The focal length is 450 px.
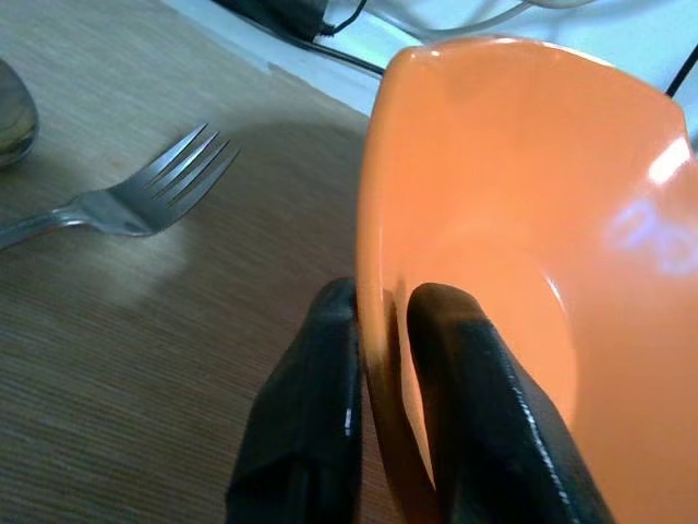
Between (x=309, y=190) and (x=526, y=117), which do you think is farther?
(x=309, y=190)

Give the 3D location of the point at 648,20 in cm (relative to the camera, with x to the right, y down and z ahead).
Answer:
(25.1, -20.7, 37.5)

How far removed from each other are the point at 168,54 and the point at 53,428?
0.209m

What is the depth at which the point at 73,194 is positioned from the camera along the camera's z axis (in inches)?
5.98

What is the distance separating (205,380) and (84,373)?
0.031 metres

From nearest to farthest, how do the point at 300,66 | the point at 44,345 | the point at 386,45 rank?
the point at 44,345
the point at 300,66
the point at 386,45

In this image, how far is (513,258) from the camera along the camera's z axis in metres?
0.175

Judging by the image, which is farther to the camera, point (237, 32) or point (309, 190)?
point (237, 32)

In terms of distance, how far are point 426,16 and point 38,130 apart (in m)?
0.338

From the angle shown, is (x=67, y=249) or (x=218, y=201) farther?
(x=218, y=201)

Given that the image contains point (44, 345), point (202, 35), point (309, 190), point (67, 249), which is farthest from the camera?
point (202, 35)

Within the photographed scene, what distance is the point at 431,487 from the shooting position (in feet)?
0.226

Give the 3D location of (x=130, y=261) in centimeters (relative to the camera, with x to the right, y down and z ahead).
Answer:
(-7.3, -0.1, 14.5)

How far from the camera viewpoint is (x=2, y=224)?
13.3cm

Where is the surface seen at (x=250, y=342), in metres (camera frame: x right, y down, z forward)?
(-0.034, 0.026, 0.146)

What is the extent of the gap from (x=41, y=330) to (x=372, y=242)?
97 mm

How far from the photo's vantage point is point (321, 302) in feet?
0.273

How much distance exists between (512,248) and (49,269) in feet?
0.523

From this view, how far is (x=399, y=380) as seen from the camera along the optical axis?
0.259 feet

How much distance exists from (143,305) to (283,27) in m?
0.284

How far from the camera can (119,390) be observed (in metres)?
0.117

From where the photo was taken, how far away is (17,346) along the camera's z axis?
11.3 cm

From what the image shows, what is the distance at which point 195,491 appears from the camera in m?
0.110
